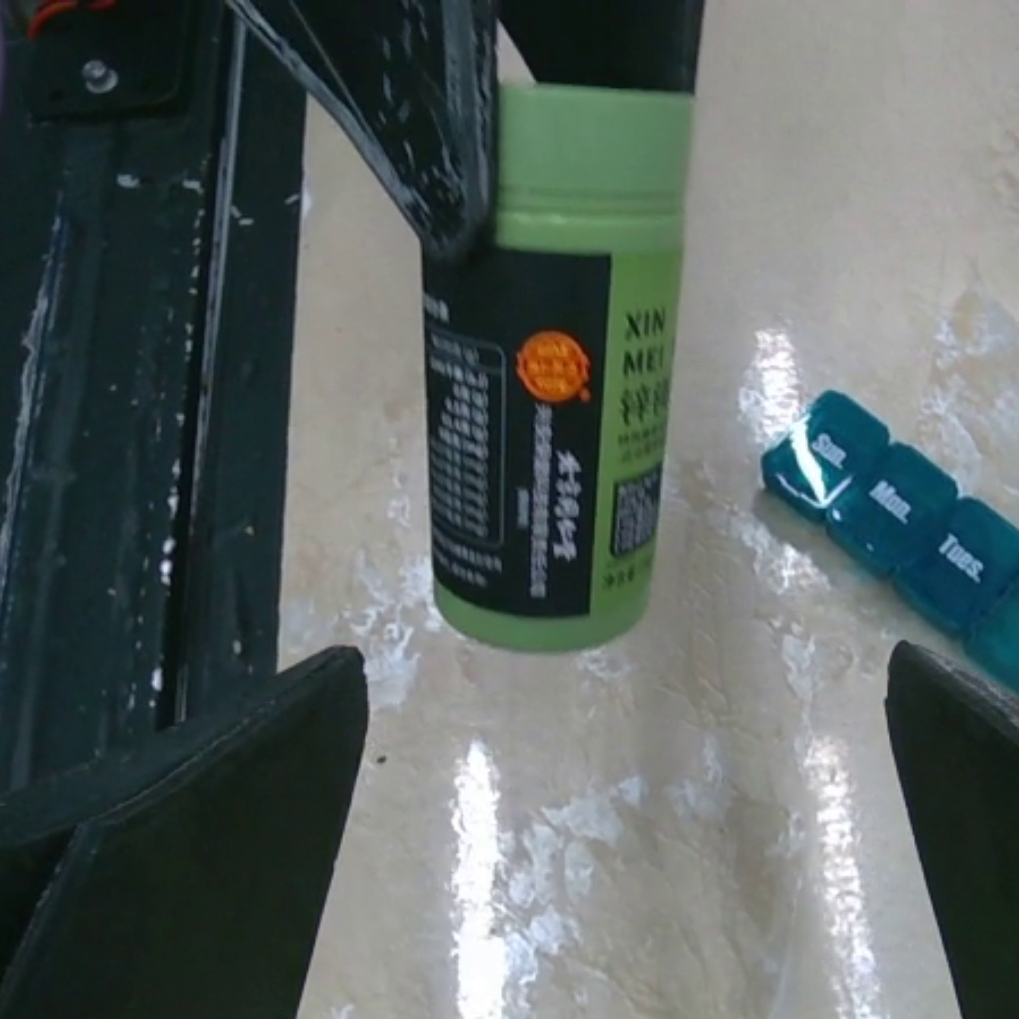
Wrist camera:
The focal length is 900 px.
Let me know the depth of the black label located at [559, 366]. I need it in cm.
It's roughly 15.6 centimetres from the lens.

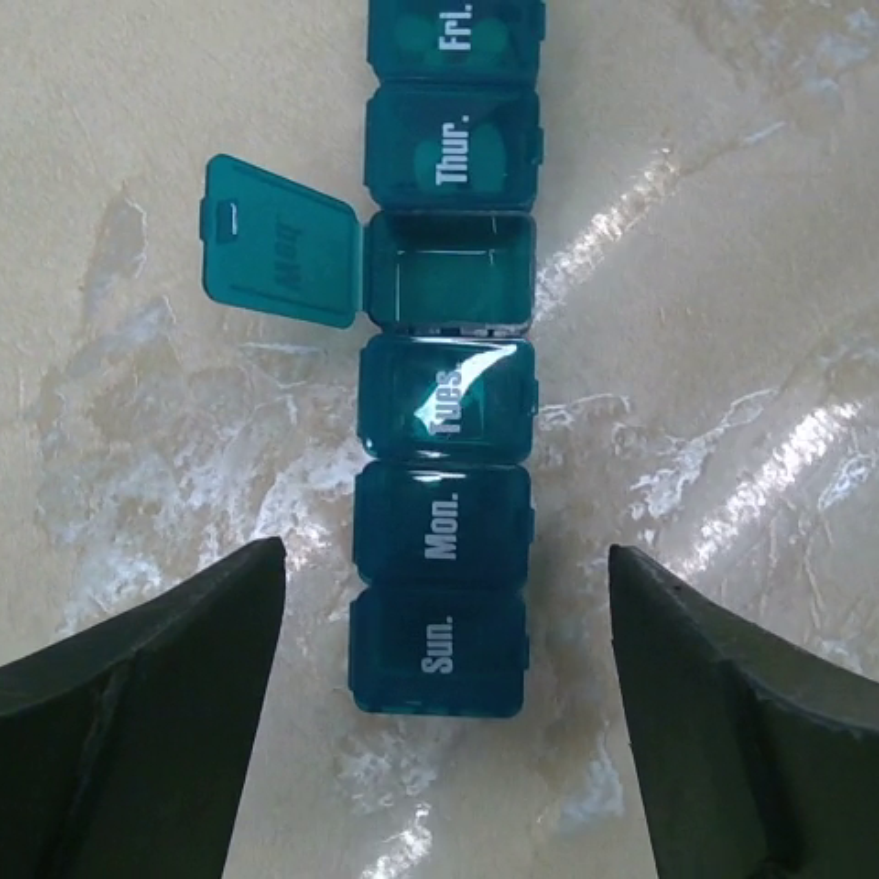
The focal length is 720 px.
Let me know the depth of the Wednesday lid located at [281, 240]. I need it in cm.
It's roughly 14.4 centimetres from the lens.

